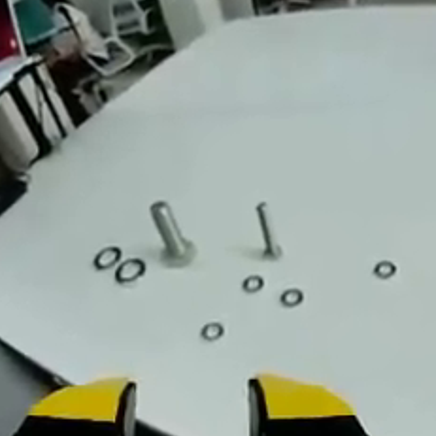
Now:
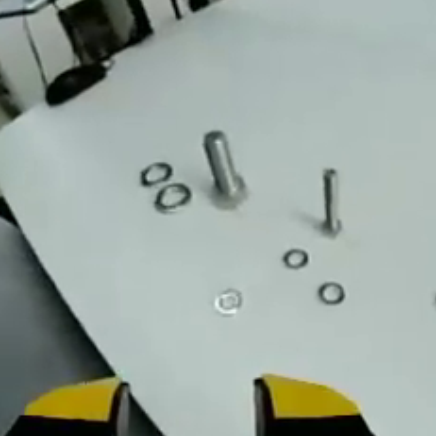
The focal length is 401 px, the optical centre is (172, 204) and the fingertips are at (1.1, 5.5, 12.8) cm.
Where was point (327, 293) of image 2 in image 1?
[288, 298]
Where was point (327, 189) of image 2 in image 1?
[262, 220]
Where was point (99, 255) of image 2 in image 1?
[79, 334]
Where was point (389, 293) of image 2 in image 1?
[337, 283]
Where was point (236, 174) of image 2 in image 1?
[182, 237]
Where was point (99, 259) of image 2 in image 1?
[80, 337]
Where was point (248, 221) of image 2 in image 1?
[202, 270]
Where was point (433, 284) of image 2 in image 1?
[369, 262]
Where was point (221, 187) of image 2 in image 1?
[172, 249]
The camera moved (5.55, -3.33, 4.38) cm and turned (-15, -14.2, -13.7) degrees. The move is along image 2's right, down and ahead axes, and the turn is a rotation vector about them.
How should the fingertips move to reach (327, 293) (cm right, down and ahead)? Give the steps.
Same point in image 1: (288, 298)
Lens distortion: significant, but it mostly cancels in the depth
With the camera's turn undone = (288, 298) rotated by (15, 14.2, 13.7) degrees = (383, 235)
Shift in y = 235 - 293 = -58 px
Pixels from centre = 235 - 204 = 31 px
Depth = (focal length * move down - pixels from centre * move ahead) / shift = (401 * (-3.33) - 31 * 4.38) / (-58) = (-1335.33 - 135.78) / (-58) = -1471.11 / (-58) = 25.4 cm
Right of the camera: about 10.6 cm
Down from the camera: about 6.1 cm
Offset = (right, down, depth) - fingertips = (10.6, 6.1, 25.4) - (1.1, 5.5, 12.8) = (9.5, 0.6, 12.6) cm
Would closing now pinch that exact spot? no
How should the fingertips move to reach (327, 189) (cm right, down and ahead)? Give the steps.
Same point in image 1: (262, 220)
Lens distortion: too large to triangulate
Depth: about 26.3 cm
Right of the camera: about 10.8 cm
Down from the camera: about -1.0 cm
Offset = (right, down, depth) - fingertips = (10.8, -1.0, 26.3) - (1.1, 5.5, 12.8) = (9.7, -6.5, 13.5) cm
Would closing now pinch that exact spot? no
